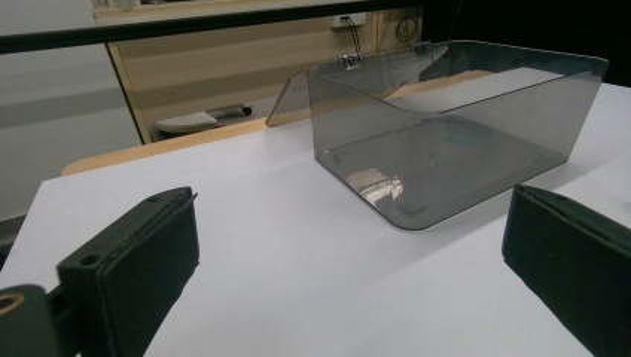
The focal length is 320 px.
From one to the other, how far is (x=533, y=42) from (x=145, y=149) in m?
1.443

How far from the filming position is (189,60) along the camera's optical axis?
1.274m

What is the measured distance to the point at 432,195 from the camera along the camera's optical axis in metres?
0.237

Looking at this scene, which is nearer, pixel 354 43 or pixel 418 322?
pixel 418 322

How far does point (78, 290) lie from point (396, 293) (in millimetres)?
183

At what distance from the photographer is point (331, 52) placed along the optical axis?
1.532 meters

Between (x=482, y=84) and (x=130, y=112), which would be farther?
(x=130, y=112)

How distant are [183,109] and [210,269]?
1.283 meters

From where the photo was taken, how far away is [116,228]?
67 mm

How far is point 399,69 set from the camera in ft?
1.246

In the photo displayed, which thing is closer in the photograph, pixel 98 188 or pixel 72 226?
pixel 72 226

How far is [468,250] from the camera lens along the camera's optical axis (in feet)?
0.761

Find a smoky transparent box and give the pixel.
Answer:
[447,134]

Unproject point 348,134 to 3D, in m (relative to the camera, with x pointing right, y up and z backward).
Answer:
(0.028, 0.038, -0.276)

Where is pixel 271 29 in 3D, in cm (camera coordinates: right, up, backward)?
(-18.7, 63.1, -135.5)

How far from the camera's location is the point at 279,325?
190mm

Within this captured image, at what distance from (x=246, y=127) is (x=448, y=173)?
0.348 m

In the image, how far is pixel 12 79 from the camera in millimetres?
1024
